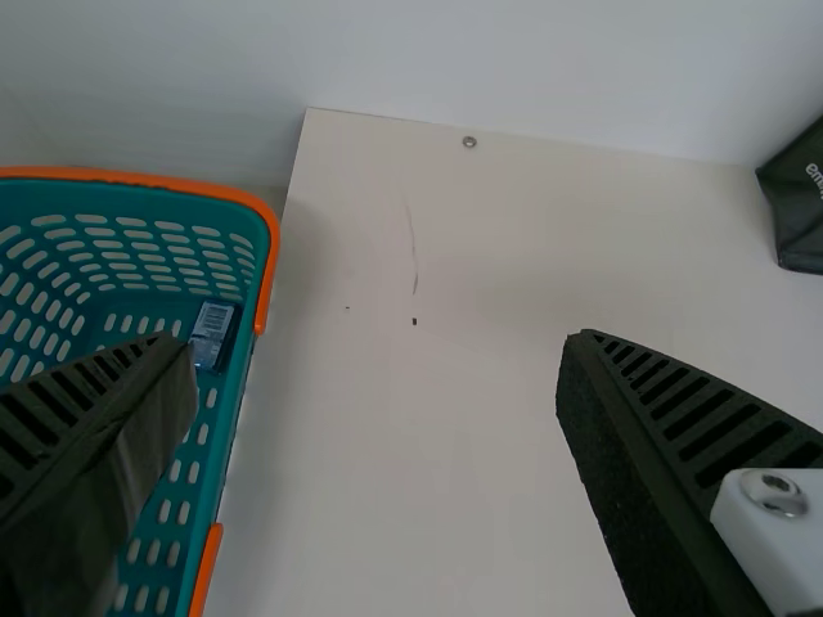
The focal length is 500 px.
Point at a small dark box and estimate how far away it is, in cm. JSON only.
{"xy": [214, 337], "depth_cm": 52.7}
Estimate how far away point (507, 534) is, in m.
0.362
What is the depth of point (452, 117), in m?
0.517
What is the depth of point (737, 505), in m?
0.062
